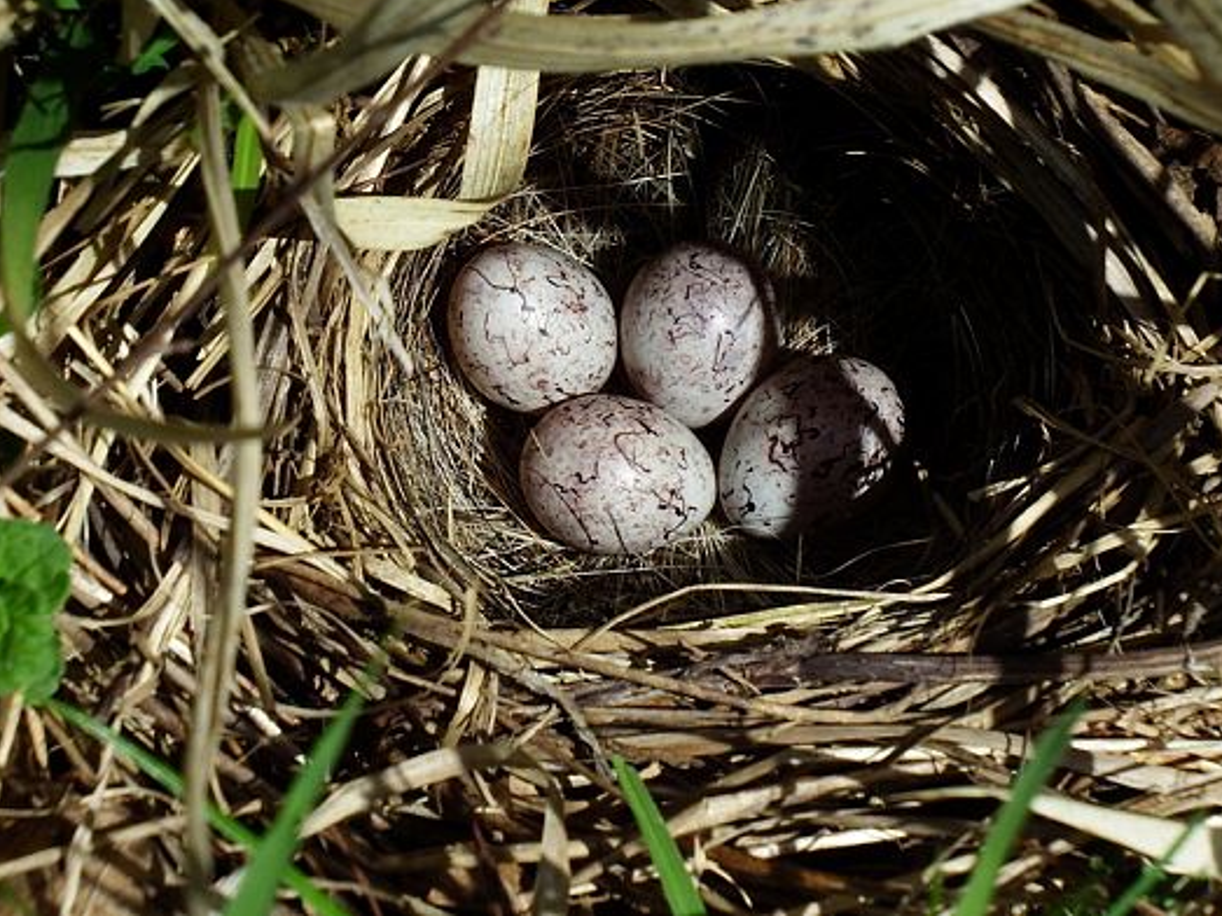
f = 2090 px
the egg clutch near (676, 393) depth from viewpoint: 25 centimetres.
the nest cup near (835, 290) depth: 26 centimetres.
depth at the speckled egg near (615, 475): 24 centimetres.
pixel (1092, 456) depth (from camera): 21 centimetres.
